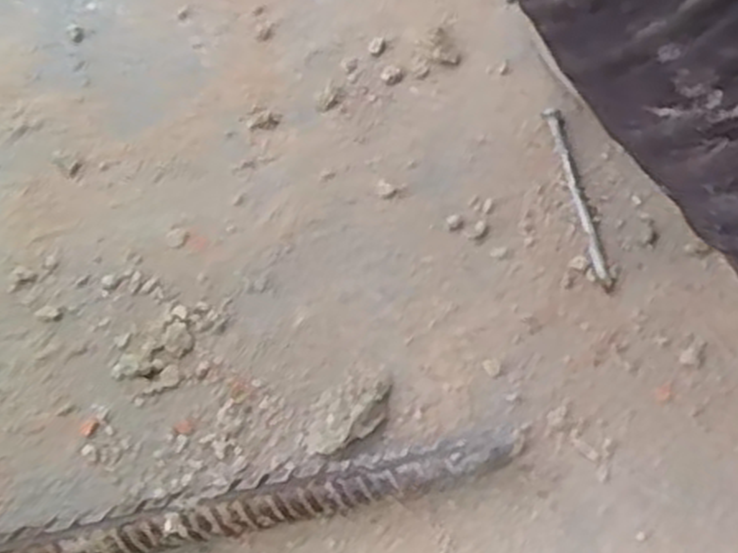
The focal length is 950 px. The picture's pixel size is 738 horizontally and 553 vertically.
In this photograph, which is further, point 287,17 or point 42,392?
point 287,17

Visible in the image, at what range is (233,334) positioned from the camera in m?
0.340

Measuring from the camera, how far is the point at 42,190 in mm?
363

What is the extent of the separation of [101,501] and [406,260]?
130 mm

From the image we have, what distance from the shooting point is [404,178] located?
359mm

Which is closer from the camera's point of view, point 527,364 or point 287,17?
point 527,364

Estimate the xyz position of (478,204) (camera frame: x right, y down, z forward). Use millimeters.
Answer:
(41, -27, 351)

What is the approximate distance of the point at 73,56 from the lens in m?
0.383

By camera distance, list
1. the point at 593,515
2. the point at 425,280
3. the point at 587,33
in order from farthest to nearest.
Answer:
1. the point at 425,280
2. the point at 593,515
3. the point at 587,33

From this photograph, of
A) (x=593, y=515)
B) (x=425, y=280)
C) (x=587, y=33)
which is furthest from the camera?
(x=425, y=280)

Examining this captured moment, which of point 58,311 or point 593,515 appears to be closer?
point 593,515

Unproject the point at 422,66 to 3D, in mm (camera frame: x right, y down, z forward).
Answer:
(21, -83, 373)

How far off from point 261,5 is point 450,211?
0.399 ft

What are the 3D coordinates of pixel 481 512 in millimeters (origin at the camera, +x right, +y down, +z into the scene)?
(37, 77, 314)

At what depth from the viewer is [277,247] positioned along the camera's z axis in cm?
35.1

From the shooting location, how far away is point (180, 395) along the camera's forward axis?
33.3cm

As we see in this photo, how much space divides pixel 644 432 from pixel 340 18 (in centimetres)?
20.1

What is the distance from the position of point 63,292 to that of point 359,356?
10.9cm

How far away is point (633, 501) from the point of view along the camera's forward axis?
0.312 meters

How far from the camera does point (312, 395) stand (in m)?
0.332

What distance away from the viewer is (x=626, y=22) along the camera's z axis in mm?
197

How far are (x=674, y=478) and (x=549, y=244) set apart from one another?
92 mm
